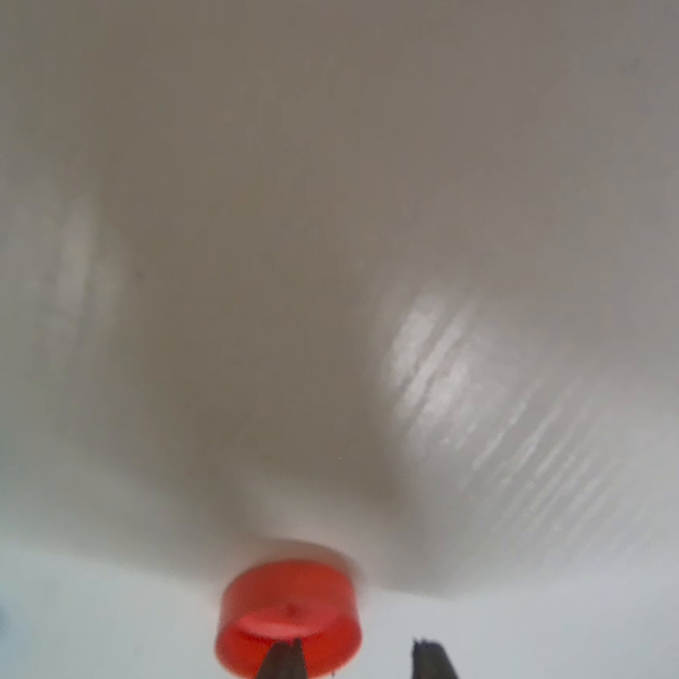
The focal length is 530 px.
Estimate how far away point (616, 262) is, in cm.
6.8
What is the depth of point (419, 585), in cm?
10.3
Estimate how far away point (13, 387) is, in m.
0.067
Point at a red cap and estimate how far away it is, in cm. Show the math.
Position in the image: (289, 601)
Opposite edges: (220, 621), (357, 617)
Size in the image = sqrt((357 - 220)^2 + (621 - 617)^2) = 137 px
Real size ≈ 2.4 cm
Depth = focal length * real size / size in the image = 530 * 2.4 / 137 = 9.3 cm
